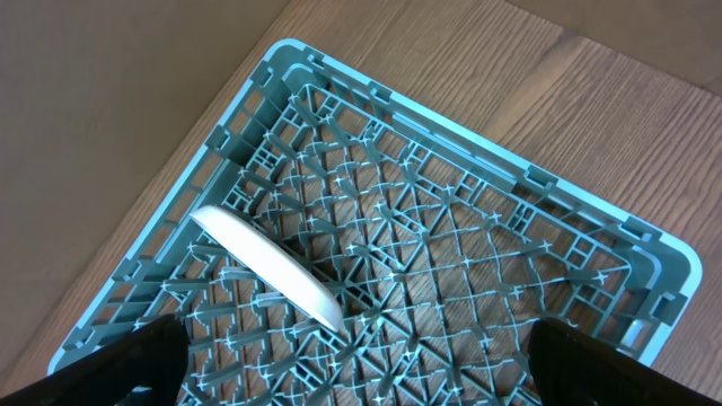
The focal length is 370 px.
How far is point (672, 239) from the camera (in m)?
0.301
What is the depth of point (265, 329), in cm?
47.0
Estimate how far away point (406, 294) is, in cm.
44.4
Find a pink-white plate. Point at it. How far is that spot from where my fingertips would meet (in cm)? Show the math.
Where the fingertips would meet: pixel (357, 335), depth ≈ 9.5 cm
Pink-white plate: pixel (271, 271), depth ≈ 32.9 cm
Ahead = object depth − fingertip depth = 32.9 − 9.5 = 23.4 cm
Right of the fingertips ≈ -7.7 cm
Down from the fingertips ≈ 2.8 cm
Total distance = √(ahead² + right² + down²) = √(23.4² + (-7.7)² + 2.8²) = 24.8 cm
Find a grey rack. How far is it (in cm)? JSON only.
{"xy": [474, 259], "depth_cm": 43.2}
